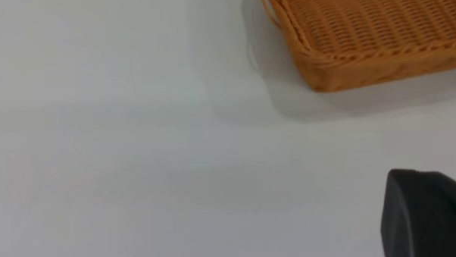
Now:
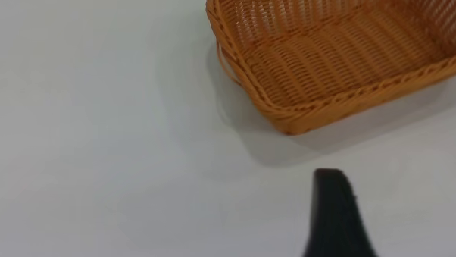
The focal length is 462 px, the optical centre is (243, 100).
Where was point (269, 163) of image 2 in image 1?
[293, 115]
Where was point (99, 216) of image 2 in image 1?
[112, 139]
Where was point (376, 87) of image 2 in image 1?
[424, 48]
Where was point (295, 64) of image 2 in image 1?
[334, 20]
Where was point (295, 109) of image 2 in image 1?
[335, 57]
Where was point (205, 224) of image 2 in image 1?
[219, 164]
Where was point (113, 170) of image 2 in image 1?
[131, 97]
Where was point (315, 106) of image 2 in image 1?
[356, 57]
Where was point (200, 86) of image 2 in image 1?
[232, 27]
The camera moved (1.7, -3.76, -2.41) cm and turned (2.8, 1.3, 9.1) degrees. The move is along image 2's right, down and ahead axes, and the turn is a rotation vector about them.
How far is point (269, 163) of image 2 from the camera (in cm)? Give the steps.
In image 1: (293, 115)
Lens distortion: small
Without the rotation = (293, 115) rotated by (-2.8, -1.3, -9.1) degrees = (286, 130)
Disparity in y = 130 - 163 = -33 px
Pixels from centre = 130 - 100 = 30 px
Depth = (focal length × move down - pixels from centre × move ahead) / disparity = (462 × (-3.76) - 30 × (-2.41)) / (-33) = (-1737.12 - (-72.3)) / (-33) = -1664.82 / (-33) = 50.4 cm
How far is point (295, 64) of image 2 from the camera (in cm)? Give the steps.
In image 1: (334, 20)
Lens distortion: small
Without the rotation = (334, 20) rotated by (-2.8, -1.3, -9.1) degrees = (311, 31)
Disparity in y = 31 - 64 = -33 px
Pixels from centre = 31 - 100 = -69 px
Depth = (focal length × move down - pixels from centre × move ahead) / disparity = (462 × (-3.76) - (-69) × (-2.41)) / (-33) = (-1737.12 - 166.29) / (-33) = -1903.41 / (-33) = 57.7 cm
